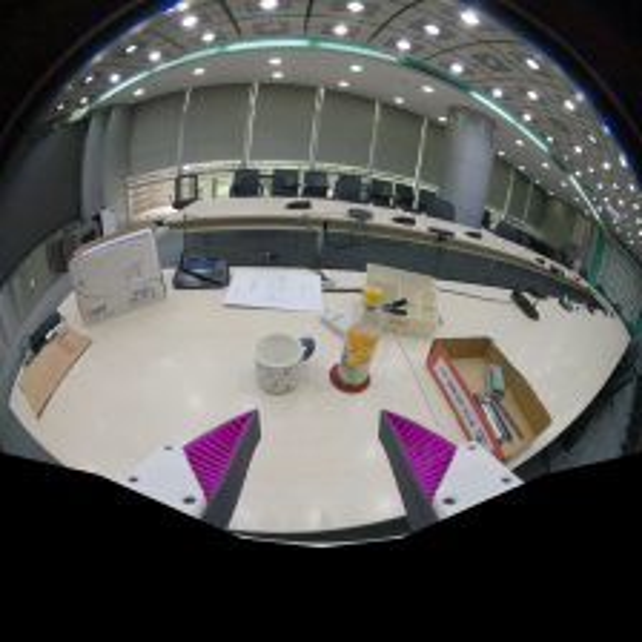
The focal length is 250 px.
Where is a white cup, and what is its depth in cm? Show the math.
Position in the image: (276, 356)
Edges: (285, 336), (285, 391)
Apparent size = 391 - 336 = 55 px
Physical size ~ 11.0 cm
Depth = focal length * physical size / apparent size = 250 * 11.0 / 55 = 50.0 cm
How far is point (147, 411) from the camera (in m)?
0.378
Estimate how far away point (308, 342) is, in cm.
50.8
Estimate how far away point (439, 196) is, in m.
3.928
